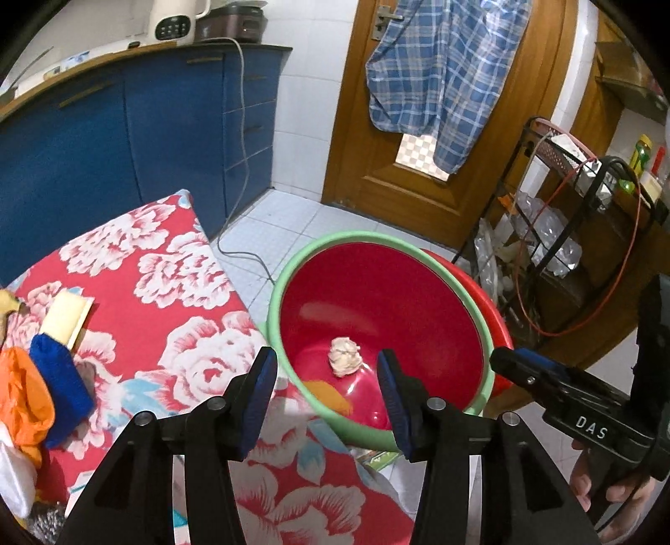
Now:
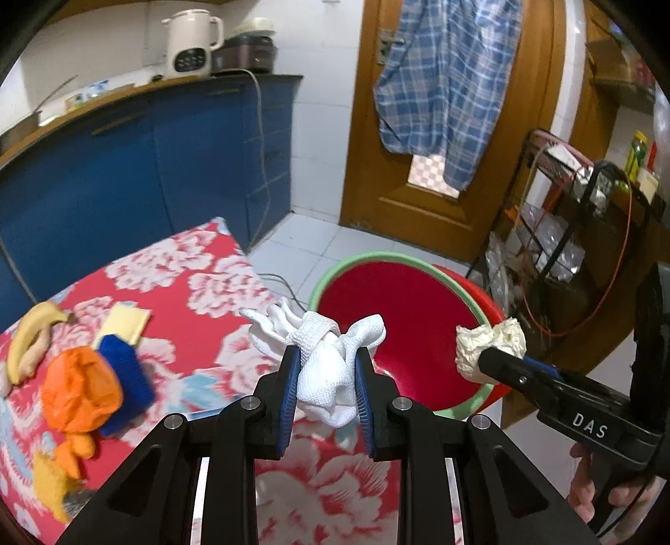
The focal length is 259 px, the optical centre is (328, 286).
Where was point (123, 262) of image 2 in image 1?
[77, 242]
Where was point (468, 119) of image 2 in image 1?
[464, 101]
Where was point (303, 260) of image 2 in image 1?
[281, 239]
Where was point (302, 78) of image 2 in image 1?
[290, 50]
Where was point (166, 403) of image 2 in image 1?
[106, 411]
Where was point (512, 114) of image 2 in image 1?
[511, 102]
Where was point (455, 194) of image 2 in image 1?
[445, 177]
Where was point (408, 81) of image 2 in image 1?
[403, 58]
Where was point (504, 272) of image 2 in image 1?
[494, 262]
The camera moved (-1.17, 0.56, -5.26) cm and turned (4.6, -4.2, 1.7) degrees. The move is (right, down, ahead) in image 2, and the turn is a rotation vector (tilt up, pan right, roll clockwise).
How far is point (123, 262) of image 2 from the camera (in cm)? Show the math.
Match in image 1: (77, 242)
Lens distortion: too large to triangulate
Depth ≈ 29.8 cm
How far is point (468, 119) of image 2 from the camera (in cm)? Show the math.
Match in image 1: (464, 101)
Lens distortion: too large to triangulate
Depth ≈ 72.8 cm
